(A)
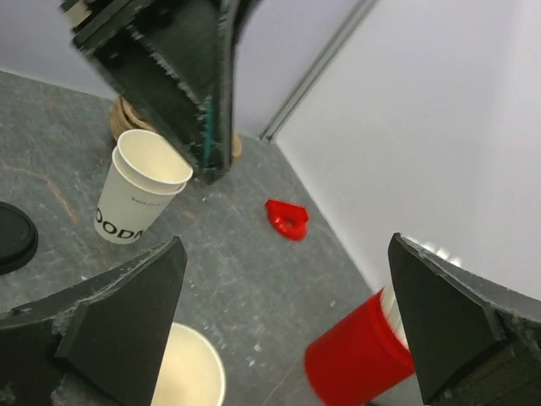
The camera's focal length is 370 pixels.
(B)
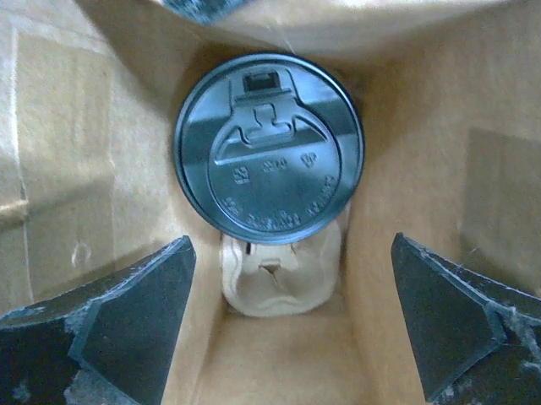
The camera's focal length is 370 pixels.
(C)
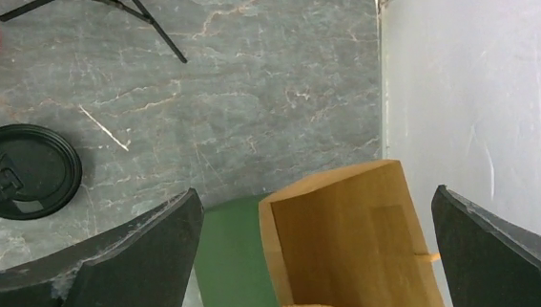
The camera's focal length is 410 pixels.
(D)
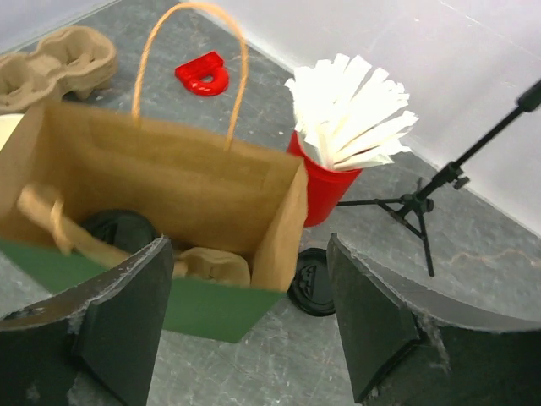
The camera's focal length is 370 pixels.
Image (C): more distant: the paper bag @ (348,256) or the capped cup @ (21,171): the capped cup
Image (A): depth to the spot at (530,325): 6.2 cm
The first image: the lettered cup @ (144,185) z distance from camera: 40.5 cm
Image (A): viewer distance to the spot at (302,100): 97.1 cm
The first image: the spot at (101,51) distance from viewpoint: 16.2 cm
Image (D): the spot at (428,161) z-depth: 72.0 cm
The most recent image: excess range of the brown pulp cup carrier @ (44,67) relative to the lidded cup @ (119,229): 15.9 cm
